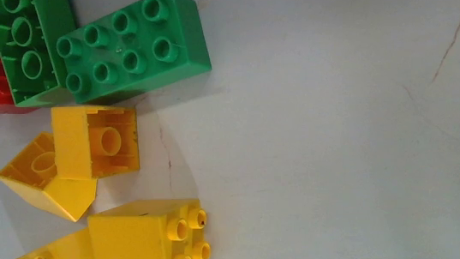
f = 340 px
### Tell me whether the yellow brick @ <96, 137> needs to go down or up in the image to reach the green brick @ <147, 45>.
up

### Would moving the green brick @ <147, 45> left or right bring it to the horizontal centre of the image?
right

